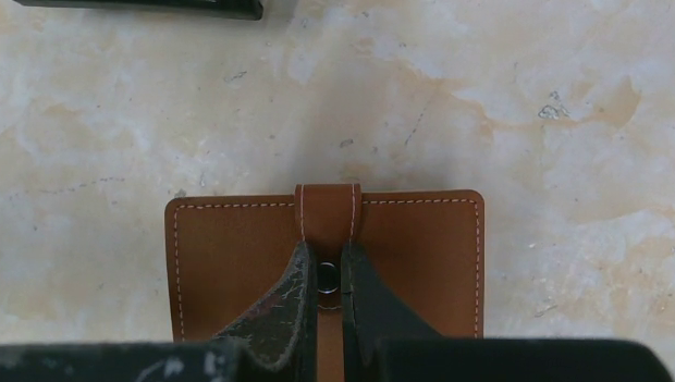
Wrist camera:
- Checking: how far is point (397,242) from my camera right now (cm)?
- Looks like 15.2 cm.
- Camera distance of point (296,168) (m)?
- Estimated at 0.215 m.
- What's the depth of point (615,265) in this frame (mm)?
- I'd estimate 186 mm.
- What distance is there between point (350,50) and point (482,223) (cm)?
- Approximately 10.2 cm.
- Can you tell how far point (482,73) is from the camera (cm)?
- Depth: 19.8 cm.
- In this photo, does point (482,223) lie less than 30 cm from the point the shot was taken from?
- yes
